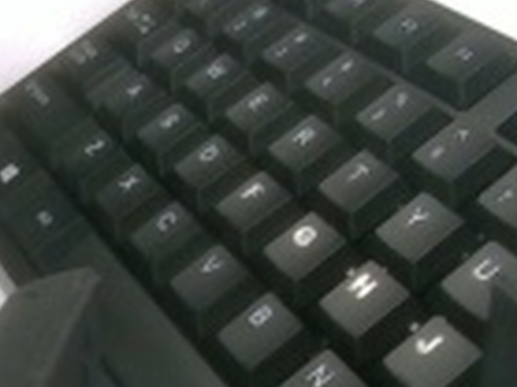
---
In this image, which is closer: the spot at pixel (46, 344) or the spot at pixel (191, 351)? the spot at pixel (46, 344)
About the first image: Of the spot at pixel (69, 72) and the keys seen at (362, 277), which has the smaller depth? the keys seen at (362, 277)
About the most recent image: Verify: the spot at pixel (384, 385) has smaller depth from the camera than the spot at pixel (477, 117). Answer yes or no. yes
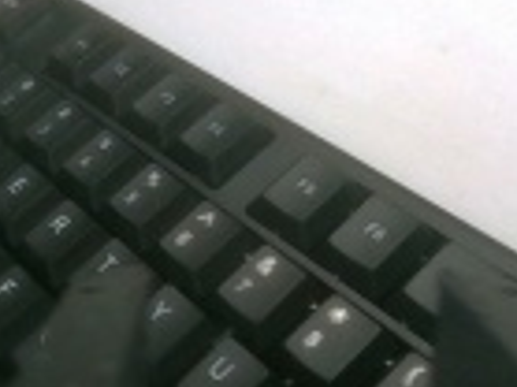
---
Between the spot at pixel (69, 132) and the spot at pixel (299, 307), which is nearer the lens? the spot at pixel (299, 307)
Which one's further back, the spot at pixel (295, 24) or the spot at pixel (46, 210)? the spot at pixel (295, 24)
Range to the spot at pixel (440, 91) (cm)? 21.0 cm
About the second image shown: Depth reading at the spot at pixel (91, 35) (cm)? 22.0 cm
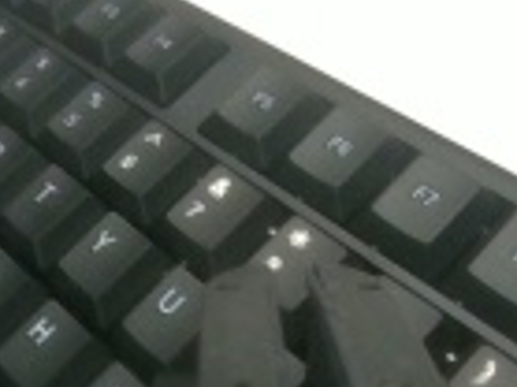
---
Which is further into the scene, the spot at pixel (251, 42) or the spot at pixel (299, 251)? the spot at pixel (251, 42)
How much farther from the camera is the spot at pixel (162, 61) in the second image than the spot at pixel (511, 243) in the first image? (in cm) 5.0 cm
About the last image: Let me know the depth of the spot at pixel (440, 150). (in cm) 14.0 cm
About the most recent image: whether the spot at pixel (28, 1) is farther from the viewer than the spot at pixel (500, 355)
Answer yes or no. yes
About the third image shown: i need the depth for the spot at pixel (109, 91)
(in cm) 16.4 cm
